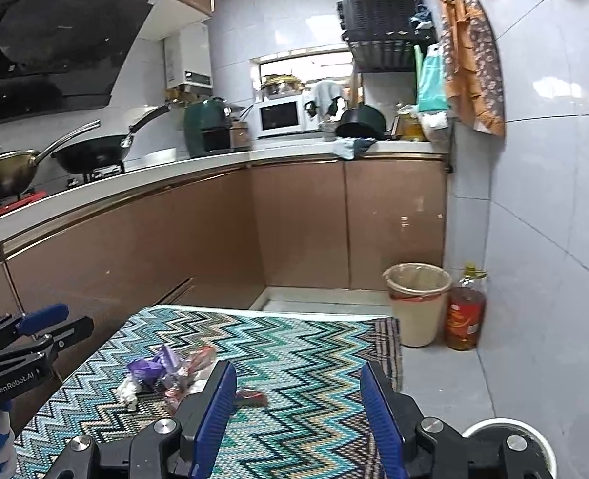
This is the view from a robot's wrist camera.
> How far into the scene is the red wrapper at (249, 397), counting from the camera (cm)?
37.2 cm
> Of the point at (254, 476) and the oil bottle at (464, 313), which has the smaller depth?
The point at (254, 476)
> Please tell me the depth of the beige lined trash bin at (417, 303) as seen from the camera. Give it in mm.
1040 mm
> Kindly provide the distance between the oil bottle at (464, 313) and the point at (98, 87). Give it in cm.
180.8 cm
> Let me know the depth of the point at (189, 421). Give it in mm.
72 mm
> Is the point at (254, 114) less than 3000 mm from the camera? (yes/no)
Yes
